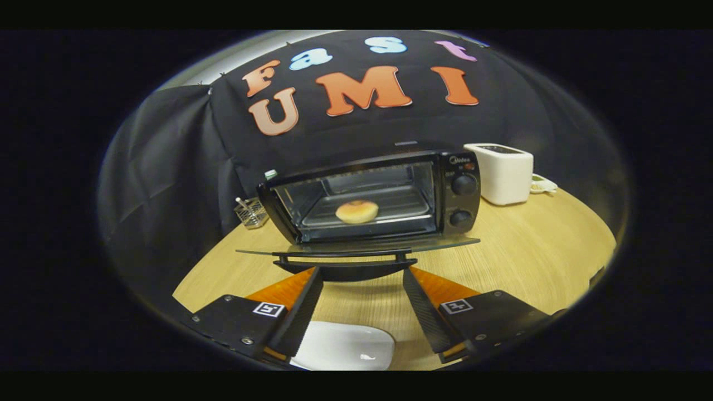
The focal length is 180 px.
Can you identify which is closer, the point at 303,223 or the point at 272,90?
the point at 303,223

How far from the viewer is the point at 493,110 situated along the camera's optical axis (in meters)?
0.52

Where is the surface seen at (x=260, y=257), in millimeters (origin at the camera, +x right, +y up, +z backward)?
(-240, -134, -371)

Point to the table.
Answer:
[529, 250]

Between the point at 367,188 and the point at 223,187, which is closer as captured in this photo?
the point at 367,188

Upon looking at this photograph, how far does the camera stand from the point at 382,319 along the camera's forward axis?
7.18 inches

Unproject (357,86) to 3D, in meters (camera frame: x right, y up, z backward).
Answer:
(-0.018, 0.574, -0.588)

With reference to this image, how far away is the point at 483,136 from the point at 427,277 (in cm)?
80.1

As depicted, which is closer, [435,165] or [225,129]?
[435,165]

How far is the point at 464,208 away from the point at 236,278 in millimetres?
474

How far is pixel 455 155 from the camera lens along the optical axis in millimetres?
205

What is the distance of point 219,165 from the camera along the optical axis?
76.4 cm

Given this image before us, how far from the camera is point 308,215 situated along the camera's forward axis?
0.36 metres

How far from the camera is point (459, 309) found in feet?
0.23

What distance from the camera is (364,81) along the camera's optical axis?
1.868ft

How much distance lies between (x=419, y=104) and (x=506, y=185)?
1.725ft

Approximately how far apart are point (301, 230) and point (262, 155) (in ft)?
2.44

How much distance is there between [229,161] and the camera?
814 millimetres
